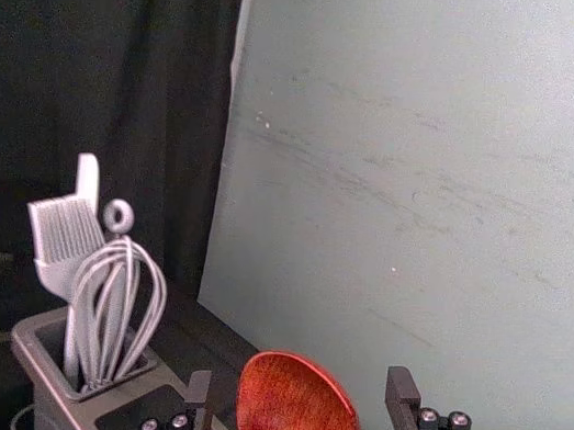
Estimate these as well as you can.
How far does the spoon near x=292, y=415 lie from the point of view of this shot? (in cm) A rough figure will do. -> 16
In this picture, how far from the camera is the spot at pixel x=245, y=355? (in cm) A rough figure will do. -> 51
does the spot at pixel x=155, y=15 exceed 50 centimeters in distance from the camera
Yes or no? -> Yes
How long would a straight line from the spoon near x=292, y=415 to the spot at pixel x=504, y=65 be? (in cm) A rough figure will do. -> 58
Range to the spot at pixel x=114, y=57? (in cm) A rough figure will do. -> 75
The spot at pixel x=504, y=65 — depth? (in cm) A rough figure will do. -> 58
